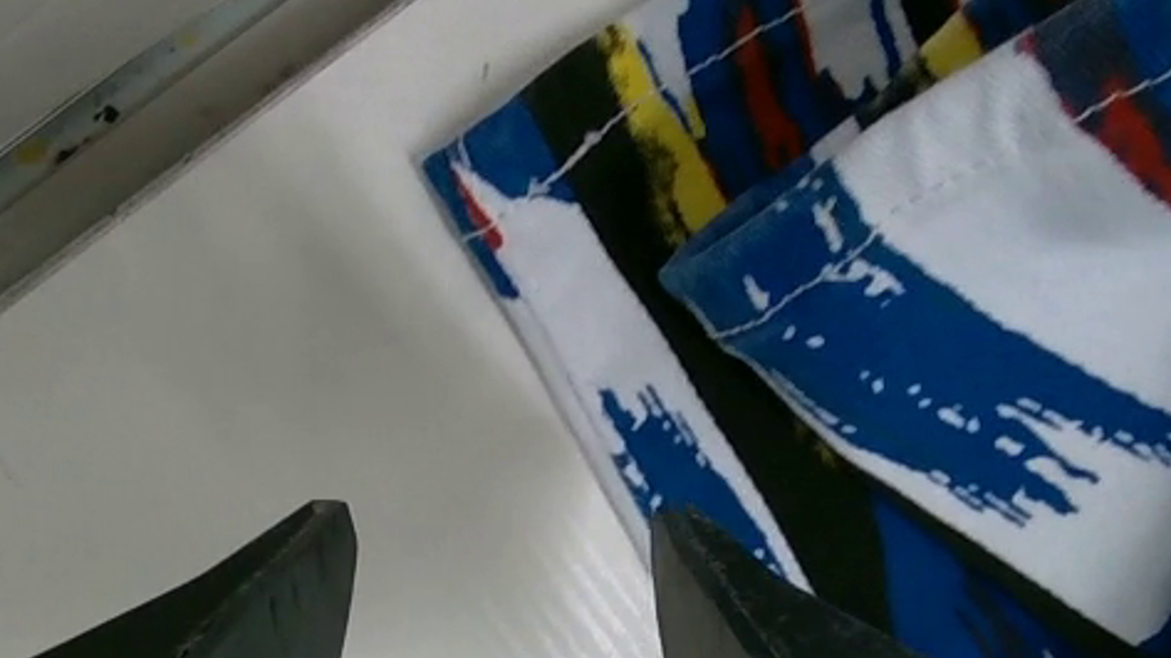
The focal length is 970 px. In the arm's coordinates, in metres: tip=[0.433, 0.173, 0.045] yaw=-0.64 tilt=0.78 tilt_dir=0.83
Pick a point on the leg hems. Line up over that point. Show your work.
Leg hems: pixel (924, 303)
Spot straight below the gripper: (487, 487)
Error right in the picture ≈ 0.068 m
Error up in the picture ≈ 0.033 m
Picture right, in the arm's axes = (cos(yaw), sin(yaw)) = (cos(-0.64), sin(-0.64)) = (0.802, -0.597)
Picture up, in the arm's axes = (-sin(yaw), cos(yaw)) = (0.597, 0.802)
Move = error right × picture right + error up × picture up = 0.068 × (0.802, -0.597) + 0.033 × (0.597, 0.802) = (0.074, -0.014) m
Target = tip + move = (0.433, 0.173) + (0.074, -0.014) = (0.507, 0.159) m
Length of the move = √(0.074² + (-0.014)²) = 0.075 m
Lined up before the move (within 0.02 m)? 0.075 ≥ 0.02, so no
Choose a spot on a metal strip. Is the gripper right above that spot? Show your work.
Metal strip: pixel (107, 105)
Spot straight below the gripper: (487, 487)
Error right in the picture ≈ -0.065 m
Error up in the picture ≈ 0.067 m
Picture right, in the arm's axes = (cos(yaw), sin(yaw)) = (cos(-0.64), sin(-0.64)) = (0.802, -0.597)
Picture up, in the arm's axes = (-sin(yaw), cos(yaw)) = (0.597, 0.802)
Move = error right × picture right + error up × picture up = -0.065 × (0.802, -0.597) + 0.067 × (0.597, 0.802) = (-0.012, 0.093) m
Target = tip + move = (0.433, 0.173) + (-0.012, 0.093) = (0.421, 0.266) m
Length of the move = √((-0.012)² + 0.093²) = 0.094 m
Lined up (within 0.02 m)? 0.094 ≥ 0.02, so no
